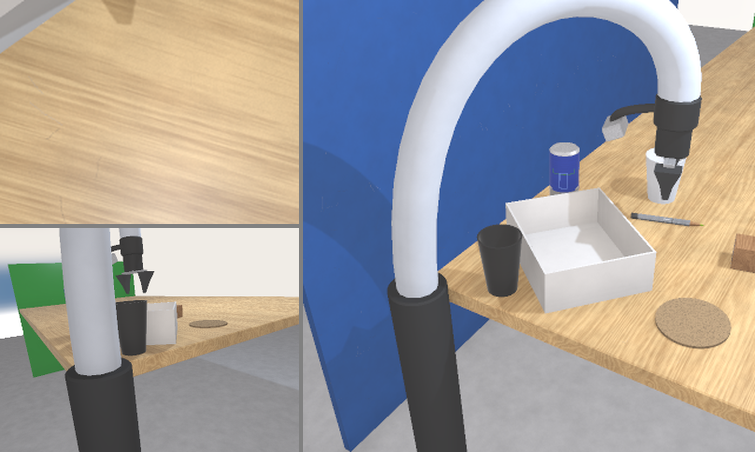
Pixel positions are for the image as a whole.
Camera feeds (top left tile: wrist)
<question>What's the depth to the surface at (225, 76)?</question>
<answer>The surface at (225, 76) sits about 7.2 inches away.</answer>
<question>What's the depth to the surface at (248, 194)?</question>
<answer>The surface at (248, 194) sits about 7.7 inches away.</answer>
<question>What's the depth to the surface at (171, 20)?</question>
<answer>The surface at (171, 20) sits about 7.1 inches away.</answer>
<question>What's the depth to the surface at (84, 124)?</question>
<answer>The surface at (84, 124) sits about 7.7 inches away.</answer>
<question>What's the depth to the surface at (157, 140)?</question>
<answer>The surface at (157, 140) sits about 7.6 inches away.</answer>
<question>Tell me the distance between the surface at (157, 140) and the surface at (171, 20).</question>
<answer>Straight line: 1.8 inches.</answer>
